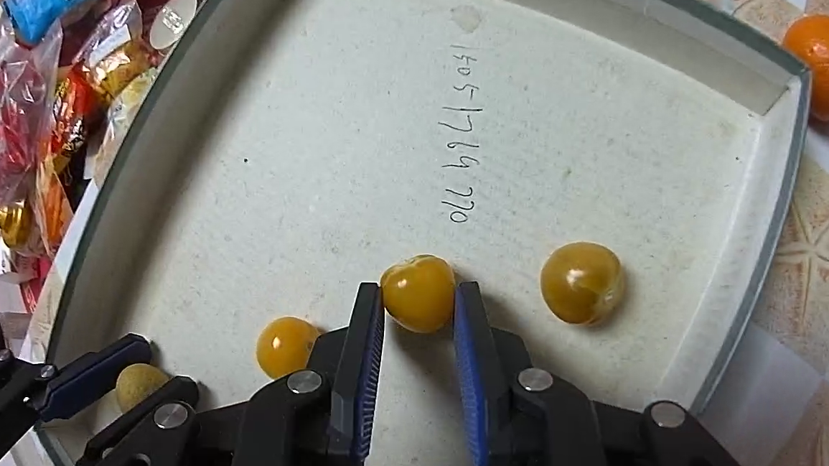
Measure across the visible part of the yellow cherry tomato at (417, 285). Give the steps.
Real span: about 2.3 cm
Endpoints: (412, 257), (428, 335)
Span in the image = sqrt((428 - 412)^2 + (335 - 257)^2) = 80 px
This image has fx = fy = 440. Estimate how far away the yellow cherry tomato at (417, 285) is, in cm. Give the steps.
Depth = focal length * real span / span in the image = 440 * 2.3 / 80 = 12.6 cm
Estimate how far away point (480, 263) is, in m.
0.134
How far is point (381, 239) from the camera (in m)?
0.144
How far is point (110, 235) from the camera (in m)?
0.158
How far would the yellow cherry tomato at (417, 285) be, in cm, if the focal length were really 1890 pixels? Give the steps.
Depth = focal length * real span / span in the image = 1890 * 2.3 / 80 = 54.3 cm
